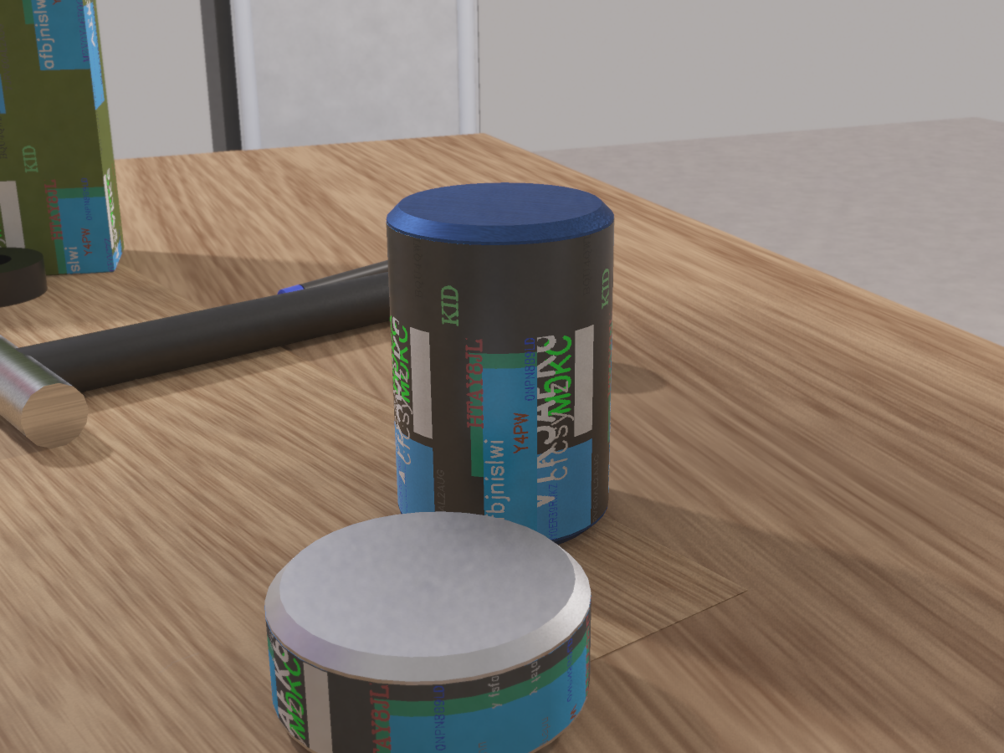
Of the point at (132, 477) and the point at (321, 52), the one sitting further away is the point at (321, 52).
The can at (503, 353) and the point at (823, 130) sit about 577.0 cm from each other.
The estimated depth of the can at (503, 353) from the camera is 38.9 cm.
The distance between the lens and the point at (138, 493) is 46.4 cm.
